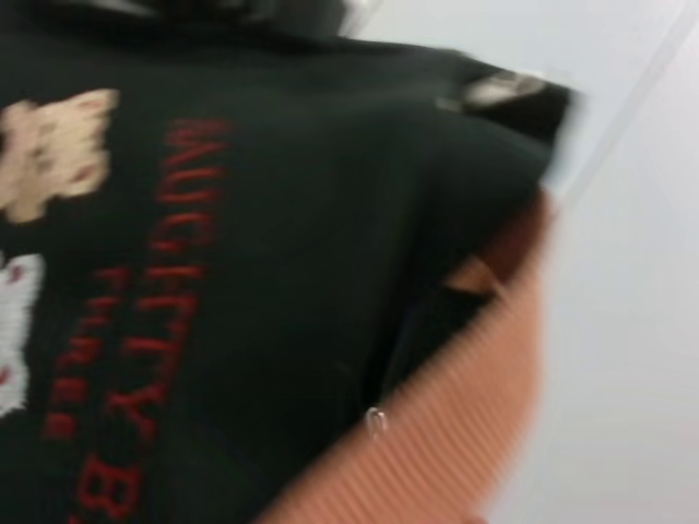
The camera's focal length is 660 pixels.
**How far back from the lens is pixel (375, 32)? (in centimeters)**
roughly 77.6 centimeters

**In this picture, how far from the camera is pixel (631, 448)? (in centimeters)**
roughly 44.5 centimeters

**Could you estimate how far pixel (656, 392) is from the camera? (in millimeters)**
roughly 449 millimeters

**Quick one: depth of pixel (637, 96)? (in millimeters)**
roughly 547 millimeters

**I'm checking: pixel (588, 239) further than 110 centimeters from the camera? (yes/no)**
no

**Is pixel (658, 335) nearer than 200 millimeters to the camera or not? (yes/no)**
no

